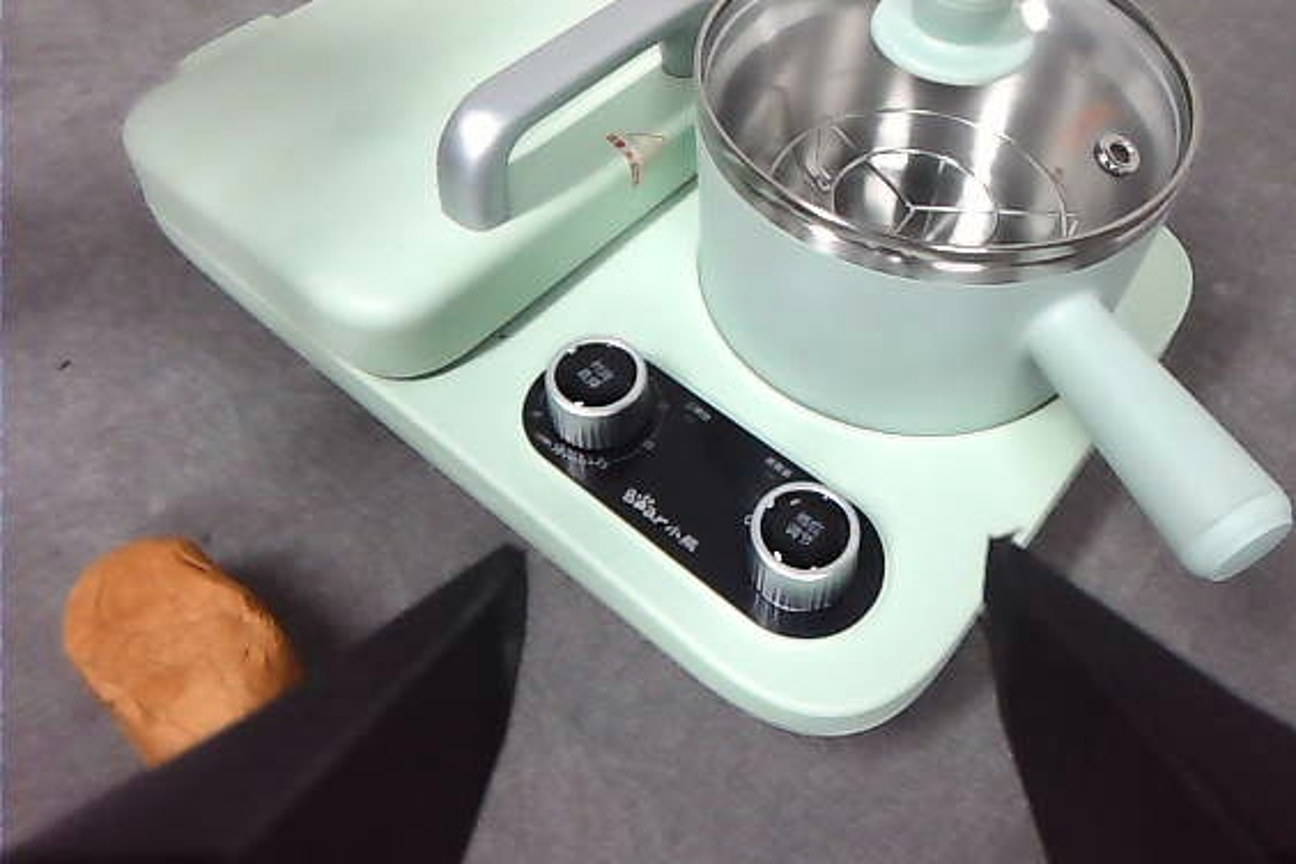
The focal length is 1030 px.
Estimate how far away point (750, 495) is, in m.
0.332
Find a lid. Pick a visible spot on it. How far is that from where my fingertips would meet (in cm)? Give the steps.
Where the fingertips would meet: pixel (762, 576), depth: about 12.3 cm
Lid: pixel (931, 102), depth: about 31.7 cm
Ahead = object depth - fingertip depth = 31.7 - 12.3 = 19.4 cm
Right of the fingertips: about 5.3 cm
Down from the fingertips: about -9.9 cm
Distance = sqrt(ahead^2 + right^2 + down^2) = sqrt(19.4^2 + 5.3^2 + (-9.9)^2) = 22.4 cm
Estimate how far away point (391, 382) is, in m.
0.354
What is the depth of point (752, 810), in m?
0.326
